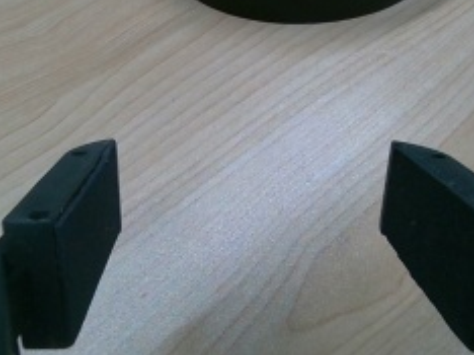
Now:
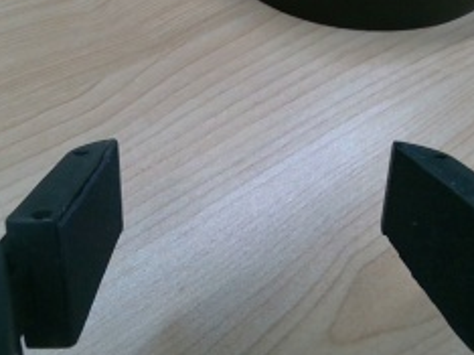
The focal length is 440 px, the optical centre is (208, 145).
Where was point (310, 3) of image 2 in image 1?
[255, 2]
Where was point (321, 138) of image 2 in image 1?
[272, 133]
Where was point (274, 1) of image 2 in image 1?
[221, 4]
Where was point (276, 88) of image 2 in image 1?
[227, 89]
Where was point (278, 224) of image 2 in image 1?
[234, 221]
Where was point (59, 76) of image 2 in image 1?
[16, 101]
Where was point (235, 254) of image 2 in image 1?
[194, 255]
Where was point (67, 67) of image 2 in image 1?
[24, 92]
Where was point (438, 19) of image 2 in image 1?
[380, 4]
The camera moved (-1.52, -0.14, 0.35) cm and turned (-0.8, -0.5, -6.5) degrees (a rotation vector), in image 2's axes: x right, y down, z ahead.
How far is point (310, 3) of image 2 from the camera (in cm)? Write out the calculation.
Match in image 1: (255, 2)
Lens distortion: small
Without the rotation = (255, 2) rotated by (0.8, 0.5, 6.5) degrees = (275, 2)
Shift in x = 275 - 310 = -35 px
Pixels from centre = 275 - 208 = 67 px
Depth = (focal length * move right - pixels from centre * move ahead) / shift = (440 * (-1.52) - 67 * 0.35) / (-35) = (-668.8 - 23.45) / (-35) = -692.25 / (-35) = 19.8 cm
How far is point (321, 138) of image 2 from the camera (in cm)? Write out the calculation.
Match in image 1: (272, 133)
Lens distortion: small
Without the rotation = (272, 133) rotated by (0.8, 0.5, 6.5) degrees = (277, 134)
Shift in x = 277 - 321 = -44 px
Pixels from centre = 277 - 208 = 69 px
Depth = (focal length * move right - pixels from centre * move ahead) / shift = (440 * (-1.52) - 69 * 0.35) / (-44) = (-668.8 - 24.15) / (-44) = -692.95 / (-44) = 15.7 cm
